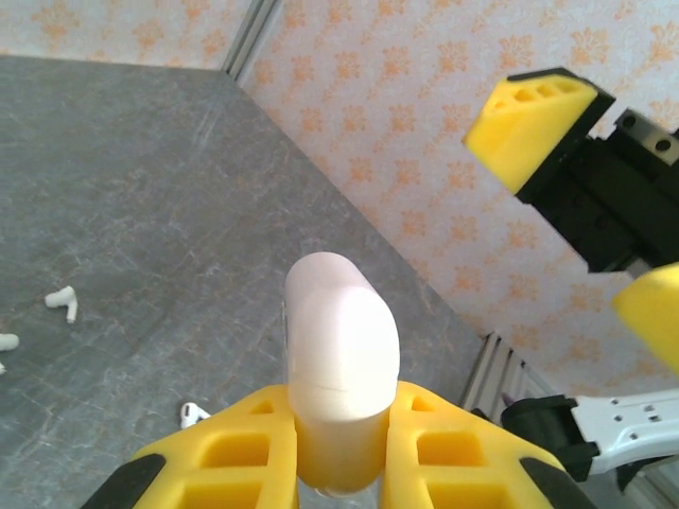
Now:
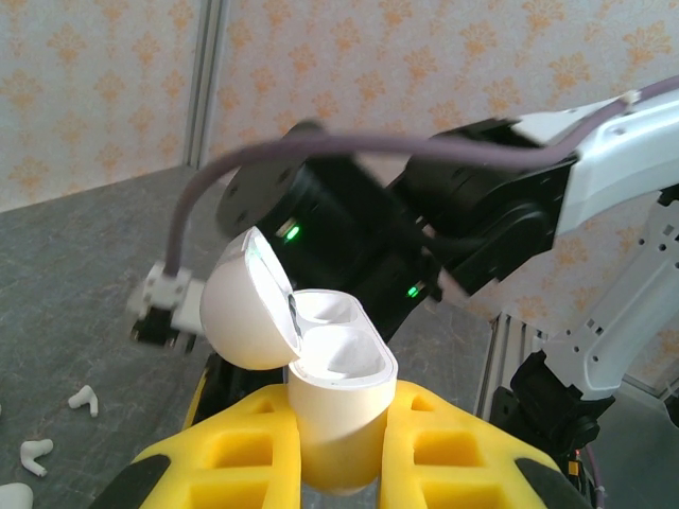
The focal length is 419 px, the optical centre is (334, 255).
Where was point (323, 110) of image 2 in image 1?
[391, 65]
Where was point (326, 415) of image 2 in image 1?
moved
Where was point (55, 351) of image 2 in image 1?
[42, 236]
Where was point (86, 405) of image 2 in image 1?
[63, 308]
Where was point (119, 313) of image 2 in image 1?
[120, 214]
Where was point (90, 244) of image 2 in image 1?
[106, 126]
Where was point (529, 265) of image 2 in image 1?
[539, 297]
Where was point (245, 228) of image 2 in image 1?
moved
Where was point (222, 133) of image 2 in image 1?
[274, 50]
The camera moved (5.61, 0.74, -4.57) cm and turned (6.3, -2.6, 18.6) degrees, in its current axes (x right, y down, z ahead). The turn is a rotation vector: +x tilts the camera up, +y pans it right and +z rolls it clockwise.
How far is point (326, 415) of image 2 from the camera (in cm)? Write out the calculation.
Match in image 1: it moved, so can't triangulate
Depth ≈ 7.3 cm
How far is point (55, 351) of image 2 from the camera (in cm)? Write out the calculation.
Match in image 1: (42, 236)
Lens distortion: small
With the camera's turn undone = (42, 236) rotated by (-6.3, 2.6, -18.6) degrees = (82, 371)
Disparity in x = 82 - 55 = 27 px
Pixels from centre = 82 - 334 = -252 px
Depth = (focal length · move right - pixels from centre · move ahead) / disparity = (419 · 5.61 - (-252) · (-4.57)) / 27 = (2350.59 - 1151.64) / 27 = 1198.95 / 27 = 44.4 cm
